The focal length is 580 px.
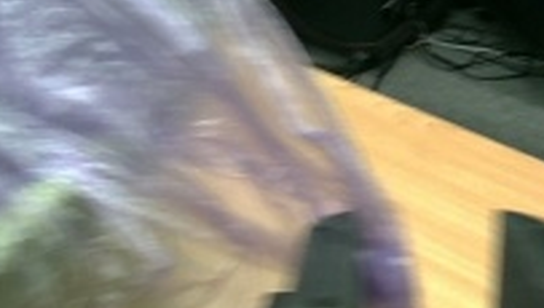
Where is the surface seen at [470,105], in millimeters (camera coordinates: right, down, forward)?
(593, -147, 1695)

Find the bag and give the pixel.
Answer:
(12,54)

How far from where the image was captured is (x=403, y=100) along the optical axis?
1.716m

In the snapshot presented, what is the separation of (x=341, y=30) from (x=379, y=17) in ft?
0.380

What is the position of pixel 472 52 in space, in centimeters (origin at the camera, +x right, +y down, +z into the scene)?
(68.3, -34.9, 193.7)

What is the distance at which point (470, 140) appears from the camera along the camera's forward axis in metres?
0.439

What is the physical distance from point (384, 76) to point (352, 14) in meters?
0.240

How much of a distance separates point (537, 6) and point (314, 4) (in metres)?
0.658

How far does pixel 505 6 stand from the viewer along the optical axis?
71.43 inches

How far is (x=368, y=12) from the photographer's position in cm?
167.5

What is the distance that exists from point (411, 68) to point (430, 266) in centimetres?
161.7

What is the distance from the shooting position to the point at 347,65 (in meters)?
1.809

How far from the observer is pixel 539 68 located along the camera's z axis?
186.2cm

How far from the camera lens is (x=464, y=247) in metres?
0.346

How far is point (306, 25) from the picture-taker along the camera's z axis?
1.740m
